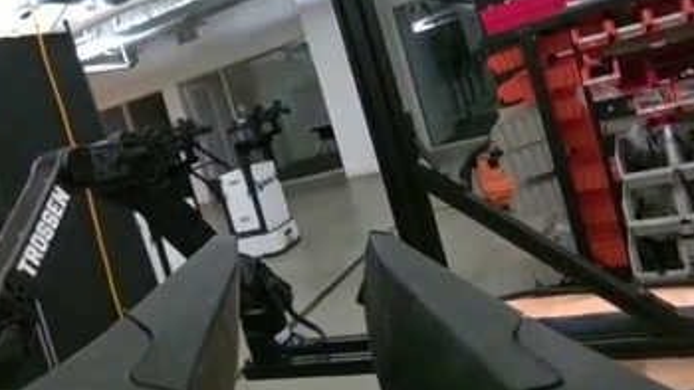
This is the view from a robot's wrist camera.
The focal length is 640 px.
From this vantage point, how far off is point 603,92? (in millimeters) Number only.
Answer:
2207
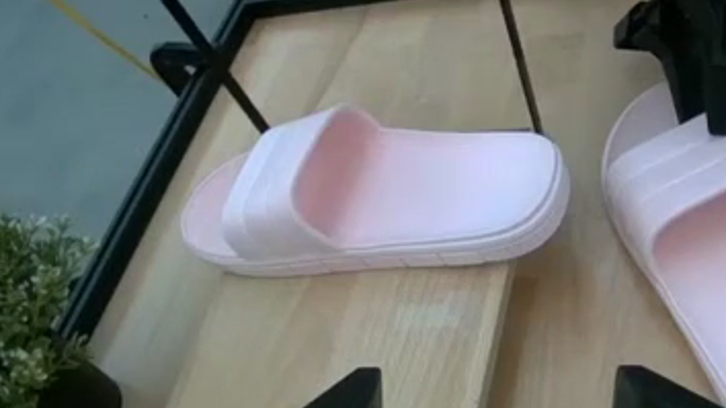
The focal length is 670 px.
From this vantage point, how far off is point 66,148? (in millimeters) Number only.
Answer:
2281
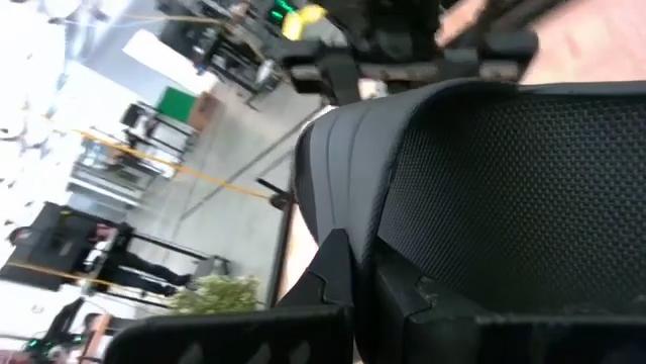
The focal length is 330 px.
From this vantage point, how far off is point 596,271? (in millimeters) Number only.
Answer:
91
